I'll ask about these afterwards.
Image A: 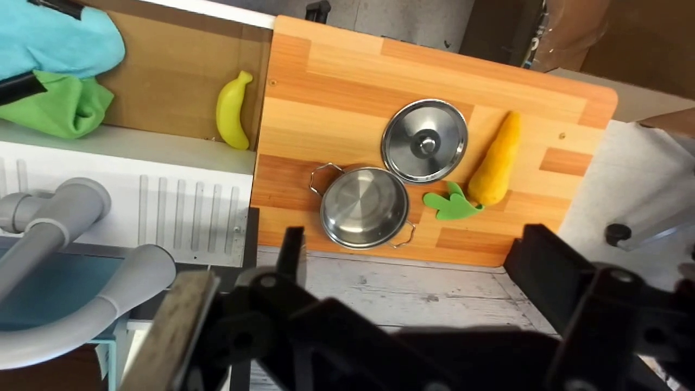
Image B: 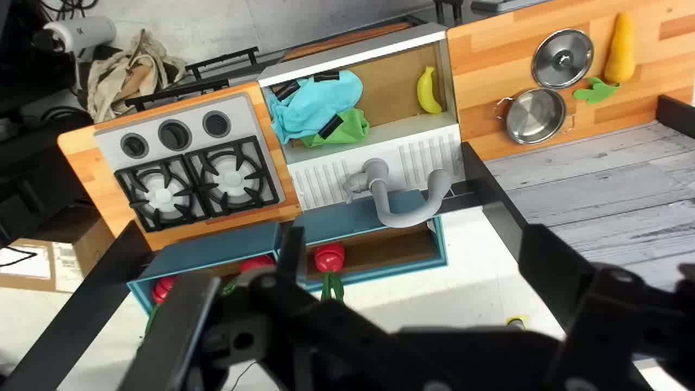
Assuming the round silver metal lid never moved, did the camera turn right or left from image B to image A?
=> right
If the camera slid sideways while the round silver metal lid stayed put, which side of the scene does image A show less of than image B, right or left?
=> left
